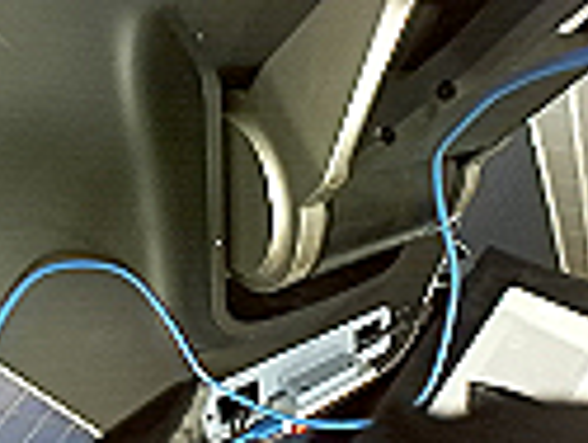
measured depth of the point at column 129, row 200 ... 256 mm
depth at the point at column 533, row 294 ... 943 mm
farther from lens, the point at column 350, row 313 or the point at column 336, row 252 ... the point at column 350, row 313
the point at column 421, row 172 depth ... 274 mm
viewer distance to the point at column 397, row 87 ... 194 mm
the point at column 214, row 294 distance to camera ... 278 mm
spatial distance the point at column 421, row 172 to the point at column 350, row 313 ... 191 mm
point-to-point distance the point at column 397, row 87–the point at column 336, row 252 ... 105 mm
